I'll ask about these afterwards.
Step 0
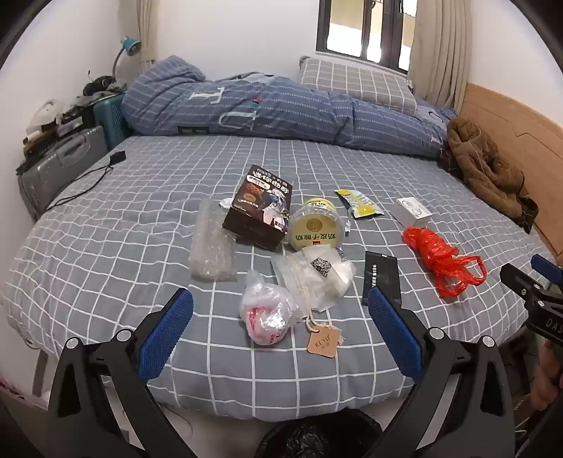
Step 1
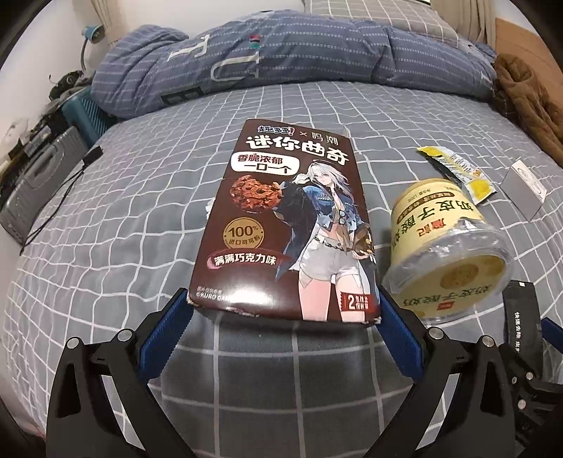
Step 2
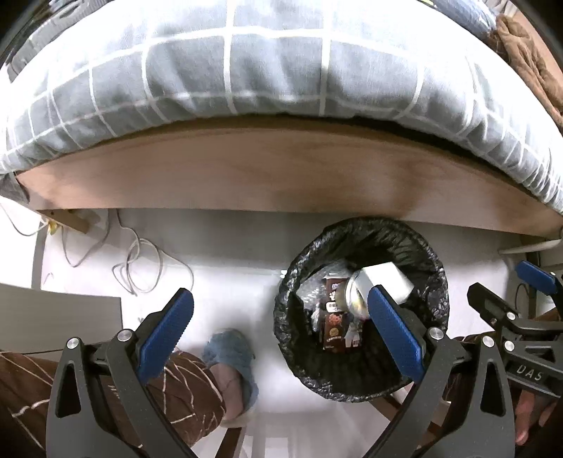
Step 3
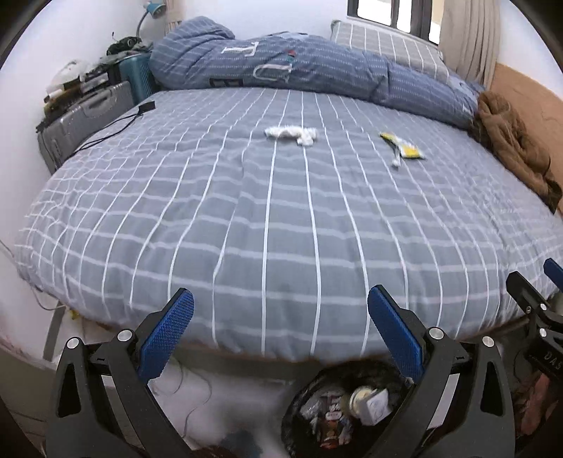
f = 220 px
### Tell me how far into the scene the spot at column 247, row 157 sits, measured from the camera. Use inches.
12.6 inches

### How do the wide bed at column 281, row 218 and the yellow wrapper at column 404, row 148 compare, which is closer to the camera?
the wide bed

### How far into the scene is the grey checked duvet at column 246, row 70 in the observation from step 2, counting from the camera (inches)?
3.3 inches

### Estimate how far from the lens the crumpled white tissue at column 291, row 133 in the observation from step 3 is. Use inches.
14.0 inches

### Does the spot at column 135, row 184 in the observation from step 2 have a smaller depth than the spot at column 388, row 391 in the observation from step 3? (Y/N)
Y

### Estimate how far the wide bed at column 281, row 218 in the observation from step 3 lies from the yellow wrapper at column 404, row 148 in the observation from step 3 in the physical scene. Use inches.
12.9 inches

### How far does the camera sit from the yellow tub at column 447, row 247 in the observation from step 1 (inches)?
2.9 inches

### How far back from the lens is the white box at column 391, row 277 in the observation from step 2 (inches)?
13.1 inches

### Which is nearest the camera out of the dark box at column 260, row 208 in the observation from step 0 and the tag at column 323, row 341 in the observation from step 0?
the tag

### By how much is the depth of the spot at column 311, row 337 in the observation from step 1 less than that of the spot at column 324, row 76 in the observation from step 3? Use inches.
21.4 inches

